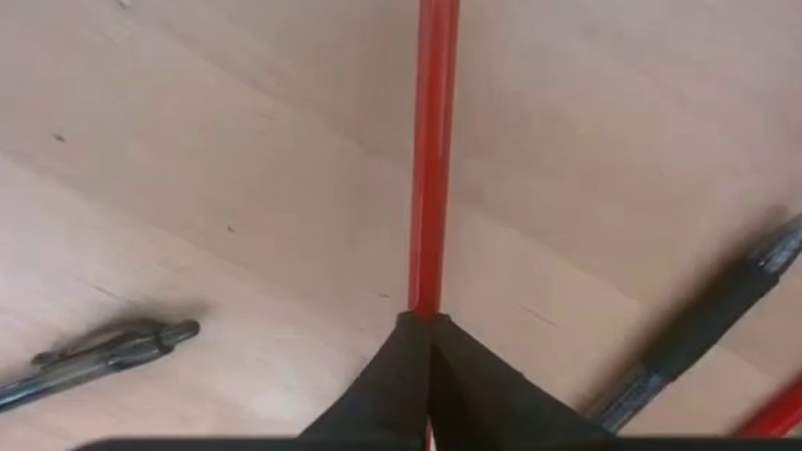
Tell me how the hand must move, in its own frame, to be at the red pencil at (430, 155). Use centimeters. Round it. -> left: 0, up: 4 and forward: 2
